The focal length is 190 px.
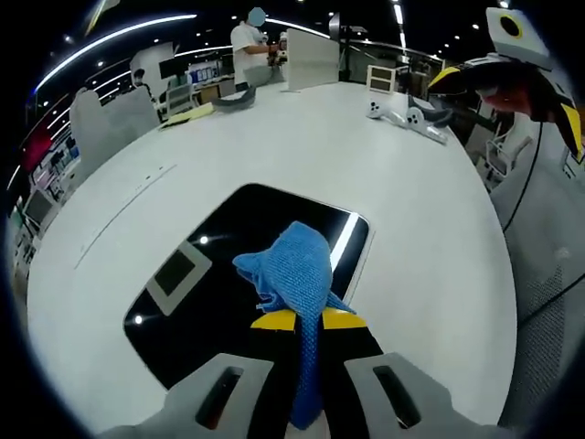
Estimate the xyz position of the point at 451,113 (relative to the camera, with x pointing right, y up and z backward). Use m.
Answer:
(0.508, 0.379, -0.435)

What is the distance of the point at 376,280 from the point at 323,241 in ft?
0.20

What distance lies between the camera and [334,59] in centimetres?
100.9

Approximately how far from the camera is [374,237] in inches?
7.06

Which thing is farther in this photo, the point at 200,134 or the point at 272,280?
the point at 200,134

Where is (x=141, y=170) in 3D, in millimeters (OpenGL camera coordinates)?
(-371, 122, -312)

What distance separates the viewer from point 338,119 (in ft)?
1.43

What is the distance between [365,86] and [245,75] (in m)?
0.90

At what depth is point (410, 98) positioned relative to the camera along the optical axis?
476 millimetres

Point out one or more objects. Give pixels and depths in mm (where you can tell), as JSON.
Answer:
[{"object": "mirror", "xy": [228, 238]}, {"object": "blue cloth", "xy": [294, 273], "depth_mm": 113}]

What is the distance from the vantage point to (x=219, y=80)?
134.91 inches

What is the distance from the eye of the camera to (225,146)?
1.097ft

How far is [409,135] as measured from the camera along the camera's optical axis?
38.3 centimetres

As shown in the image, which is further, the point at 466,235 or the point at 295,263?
the point at 466,235

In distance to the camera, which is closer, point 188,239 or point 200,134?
point 188,239

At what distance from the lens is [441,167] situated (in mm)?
282

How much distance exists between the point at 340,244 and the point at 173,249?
0.17 m

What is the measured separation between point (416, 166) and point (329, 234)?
22.0cm
